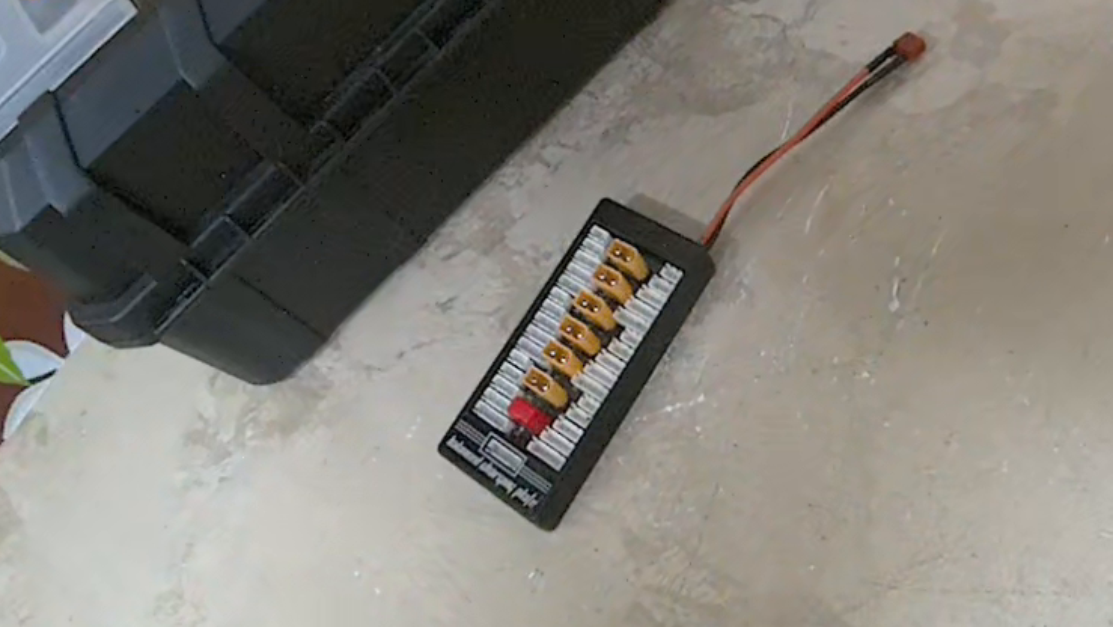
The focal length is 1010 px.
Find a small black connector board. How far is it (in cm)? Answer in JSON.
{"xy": [561, 386], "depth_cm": 47.4}
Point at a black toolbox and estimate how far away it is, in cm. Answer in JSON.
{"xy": [219, 128], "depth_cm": 42.9}
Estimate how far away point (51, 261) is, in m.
0.421
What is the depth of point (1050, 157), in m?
0.467
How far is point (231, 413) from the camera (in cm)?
54.9
